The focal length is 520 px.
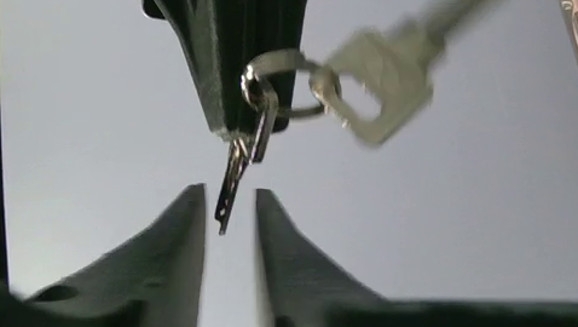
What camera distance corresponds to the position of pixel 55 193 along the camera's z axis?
967 mm

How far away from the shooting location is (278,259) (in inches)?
3.62

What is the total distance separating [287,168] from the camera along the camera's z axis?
31.42 inches

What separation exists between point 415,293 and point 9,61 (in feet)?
2.969

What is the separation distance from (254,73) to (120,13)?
911 millimetres

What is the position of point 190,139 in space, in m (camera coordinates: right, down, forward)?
(-0.163, -0.039, 0.849)

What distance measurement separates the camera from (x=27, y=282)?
0.987m

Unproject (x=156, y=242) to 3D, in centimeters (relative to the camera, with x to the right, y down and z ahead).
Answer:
(-2.5, 1.5, 9.8)

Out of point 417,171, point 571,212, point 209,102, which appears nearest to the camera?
point 209,102

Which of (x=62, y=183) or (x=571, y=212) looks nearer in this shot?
(x=571, y=212)

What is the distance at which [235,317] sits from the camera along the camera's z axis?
2.698 ft

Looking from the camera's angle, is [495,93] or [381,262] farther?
[381,262]

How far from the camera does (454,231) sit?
69.8cm

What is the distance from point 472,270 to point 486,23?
31.9 cm

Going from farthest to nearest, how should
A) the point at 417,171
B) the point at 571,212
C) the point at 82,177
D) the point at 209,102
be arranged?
1. the point at 82,177
2. the point at 417,171
3. the point at 571,212
4. the point at 209,102

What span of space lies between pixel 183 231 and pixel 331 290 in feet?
0.119

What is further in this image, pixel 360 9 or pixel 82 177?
pixel 82 177

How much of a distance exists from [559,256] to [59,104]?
85.7 centimetres

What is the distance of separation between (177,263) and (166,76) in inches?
32.37

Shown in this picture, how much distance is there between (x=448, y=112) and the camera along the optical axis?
0.705 metres

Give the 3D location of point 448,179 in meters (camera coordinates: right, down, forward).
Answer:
(0.208, 0.020, 0.703)

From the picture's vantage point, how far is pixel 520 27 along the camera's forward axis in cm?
67.1

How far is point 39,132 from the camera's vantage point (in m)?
0.991
